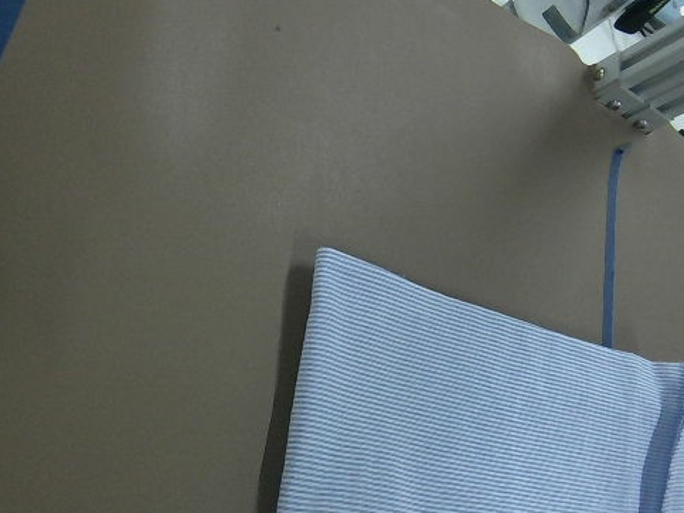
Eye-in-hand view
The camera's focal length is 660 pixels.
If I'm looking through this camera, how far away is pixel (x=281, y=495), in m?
It's about 0.293 m away.
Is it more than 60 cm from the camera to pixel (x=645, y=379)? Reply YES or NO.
NO
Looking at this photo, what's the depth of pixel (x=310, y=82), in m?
Roughly 0.369 m.
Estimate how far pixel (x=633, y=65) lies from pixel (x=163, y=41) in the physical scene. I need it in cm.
Roughly 33.4 cm in a straight line.
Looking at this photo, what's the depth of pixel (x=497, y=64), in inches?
The camera is 18.2 in from pixel (x=497, y=64).
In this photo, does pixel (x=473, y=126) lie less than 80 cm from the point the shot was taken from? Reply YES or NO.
YES
